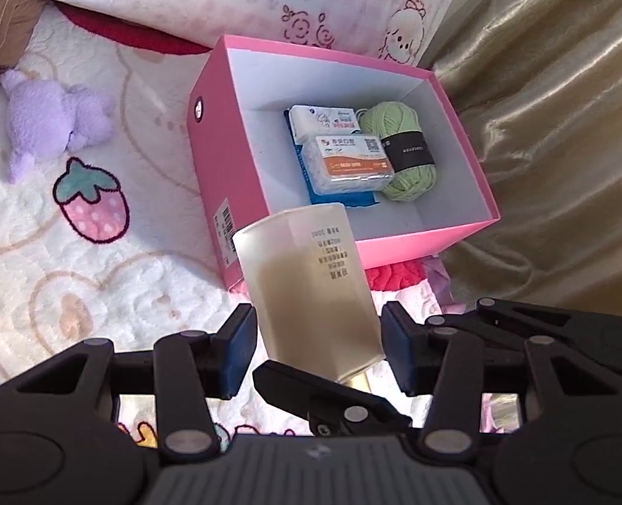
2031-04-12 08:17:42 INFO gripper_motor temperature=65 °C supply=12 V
Where along the depth axis is the surface at (x=273, y=114), counting from the camera?
The surface at (x=273, y=114) has a depth from the camera of 47.6 centimeters.
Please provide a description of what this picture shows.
A black gripper holds a cream-coloured object with printed text in front of a pink box containing small packages and green yarn, on a patterned bedspread beside a shiny gold fabric.
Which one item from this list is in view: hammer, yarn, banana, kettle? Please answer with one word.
Yarn
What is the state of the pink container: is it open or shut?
The pink container is open.
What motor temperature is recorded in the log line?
The recorded motor temperature is 65 °C.
Along the viewing direction, how far away is the green yarn ball seen at (x=407, y=153)?
Looking through the camera, the green yarn ball seen at (x=407, y=153) is about 46.9 centimeters away.
